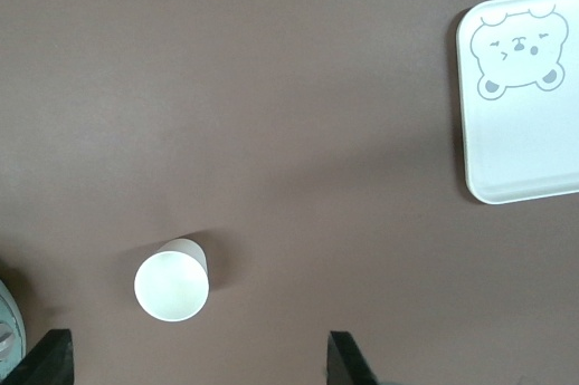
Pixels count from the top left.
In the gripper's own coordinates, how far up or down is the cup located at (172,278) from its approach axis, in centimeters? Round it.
down by 5 cm
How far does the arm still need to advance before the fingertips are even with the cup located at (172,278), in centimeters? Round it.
28 cm
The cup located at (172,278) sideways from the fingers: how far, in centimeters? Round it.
left by 5 cm
